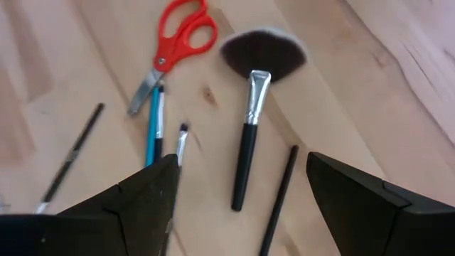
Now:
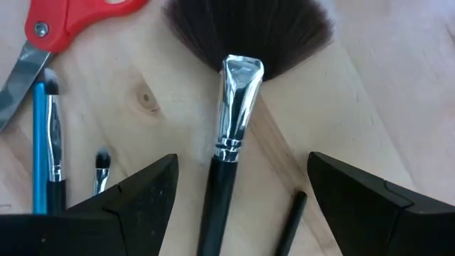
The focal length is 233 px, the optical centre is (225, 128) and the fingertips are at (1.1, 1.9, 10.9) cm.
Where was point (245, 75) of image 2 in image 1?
[261, 79]
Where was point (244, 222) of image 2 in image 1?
[261, 164]
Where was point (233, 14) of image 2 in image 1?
[255, 51]
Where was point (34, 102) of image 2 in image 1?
[153, 96]
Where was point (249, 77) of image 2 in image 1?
[263, 80]
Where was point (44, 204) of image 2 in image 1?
[152, 151]
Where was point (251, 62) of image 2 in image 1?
[264, 73]
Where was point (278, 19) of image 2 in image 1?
[277, 52]
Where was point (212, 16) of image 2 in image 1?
[244, 52]
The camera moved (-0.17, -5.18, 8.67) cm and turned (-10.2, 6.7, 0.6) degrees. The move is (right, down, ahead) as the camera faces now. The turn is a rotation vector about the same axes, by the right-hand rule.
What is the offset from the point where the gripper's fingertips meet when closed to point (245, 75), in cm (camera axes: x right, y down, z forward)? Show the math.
In image 1: (261, 79)
Lens distortion: small
Without the rotation = (261, 79) rotated by (10.2, -6.7, -0.6) degrees = (234, 34)
Disparity in y = 34 - 75 = -41 px
Pixels from centre = 34 - 128 = -94 px
Depth = (focal length * move down - pixels from centre * move ahead) / disparity = (233 * (-5.18) - (-94) * 8.67) / (-41) = (-1206.94 - (-814.98)) / (-41) = -391.96 / (-41) = 9.6 cm
Right of the camera = (x - centre x) * depth / focal length = (245 - 225) * 9.6 / 233 = 0.8 cm
Down from the camera = (y - centre y) * depth / focal length = (75 - 128) * 9.6 / 233 = -2.2 cm
Offset = (right, down, depth) - fingertips = (0.8, -2.2, 9.6) - (1.1, 1.9, 10.9) = (-0.3, -4.1, -1.3) cm
If I closed now, would that point be between the fingertips? no
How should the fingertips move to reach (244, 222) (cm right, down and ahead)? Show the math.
In image 1: (261, 164)
Lens distortion: small
Without the rotation = (261, 164) rotated by (10.2, -6.7, -0.6) degrees = (233, 122)
Disparity in y = 122 - 222 = -100 px
Pixels from centre = 122 - 128 = -6 px
Depth = (focal length * move down - pixels from centre * move ahead) / disparity = (233 * (-5.18) - (-6) * 8.67) / (-100) = (-1206.94 - (-52.02)) / (-100) = -1154.92 / (-100) = 11.5 cm
Right of the camera = (x - centre x) * depth / focal length = (244 - 225) * 11.5 / 233 = 0.9 cm
Down from the camera = (y - centre y) * depth / focal length = (222 - 128) * 11.5 / 233 = 4.6 cm
Offset = (right, down, depth) - fingertips = (0.9, 4.6, 11.5) - (1.1, 1.9, 10.9) = (-0.2, 2.7, 0.6) cm
If I closed now, would that point be between the fingertips? no
